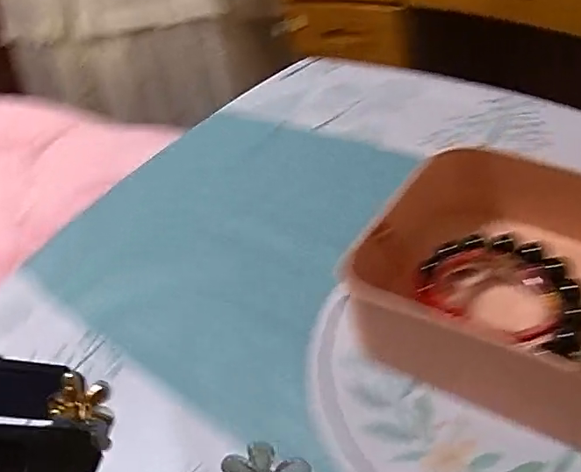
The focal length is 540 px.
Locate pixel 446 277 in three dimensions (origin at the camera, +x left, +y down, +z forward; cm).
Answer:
(-7.5, 1.8, 25.3)

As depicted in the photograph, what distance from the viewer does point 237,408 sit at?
0.23 m

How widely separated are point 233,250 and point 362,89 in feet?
0.73

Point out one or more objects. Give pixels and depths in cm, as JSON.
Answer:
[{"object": "pink box", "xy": [500, 376], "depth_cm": 18.8}]

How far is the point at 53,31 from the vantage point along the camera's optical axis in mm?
1766

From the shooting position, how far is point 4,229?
679 mm

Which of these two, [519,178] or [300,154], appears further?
[300,154]

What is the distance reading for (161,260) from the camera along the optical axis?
0.33 metres

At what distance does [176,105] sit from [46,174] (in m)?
0.84

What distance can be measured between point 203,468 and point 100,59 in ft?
5.62

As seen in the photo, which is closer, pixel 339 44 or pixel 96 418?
pixel 96 418

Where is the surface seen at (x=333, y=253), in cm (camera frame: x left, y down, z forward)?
(-2.4, 1.0, 30.1)

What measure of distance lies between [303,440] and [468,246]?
0.13 metres

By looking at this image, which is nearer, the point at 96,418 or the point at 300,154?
the point at 96,418

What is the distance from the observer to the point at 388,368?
0.23 meters

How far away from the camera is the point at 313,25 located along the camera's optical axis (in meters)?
1.21

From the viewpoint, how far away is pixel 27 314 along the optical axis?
0.32m

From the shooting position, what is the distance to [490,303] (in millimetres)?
248
